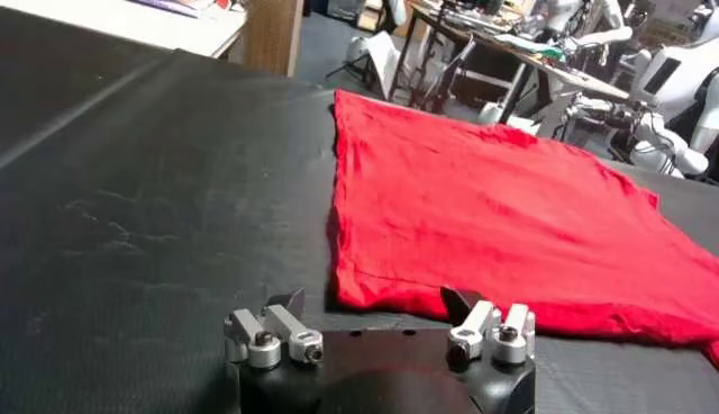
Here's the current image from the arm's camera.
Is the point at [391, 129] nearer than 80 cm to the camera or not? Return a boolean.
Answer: True
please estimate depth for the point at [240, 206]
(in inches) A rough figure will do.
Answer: 12 in.
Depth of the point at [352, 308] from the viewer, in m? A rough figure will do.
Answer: 0.25 m.
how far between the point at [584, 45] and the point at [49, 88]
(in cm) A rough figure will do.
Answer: 284 cm.
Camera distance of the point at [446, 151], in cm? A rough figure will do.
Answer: 50 cm.
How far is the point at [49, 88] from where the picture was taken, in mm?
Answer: 366 mm.
